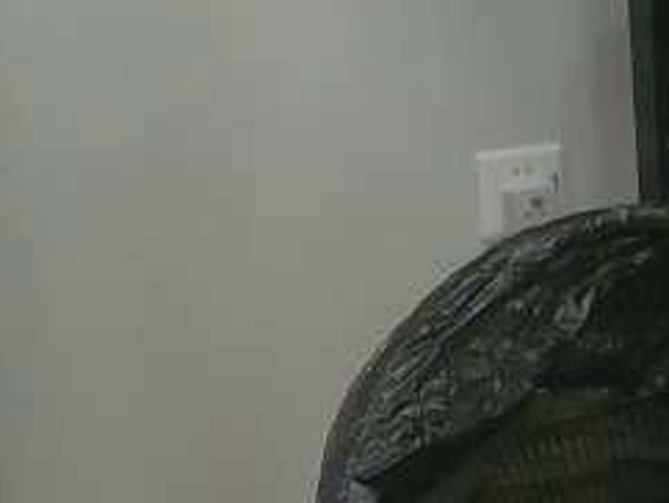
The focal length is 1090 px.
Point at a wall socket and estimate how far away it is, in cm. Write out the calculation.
Location: (515, 178)
Endpoints: (479, 196), (562, 189)
Size in the image = √((562 - 479)² + (196 - 189)²) = 83 px
Real size ≈ 7.8 cm
Depth = focal length · real size / size in the image = 1090 · 7.8 / 83 = 102.4 cm
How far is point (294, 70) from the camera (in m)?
0.99
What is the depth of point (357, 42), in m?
0.99
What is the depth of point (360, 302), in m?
1.04
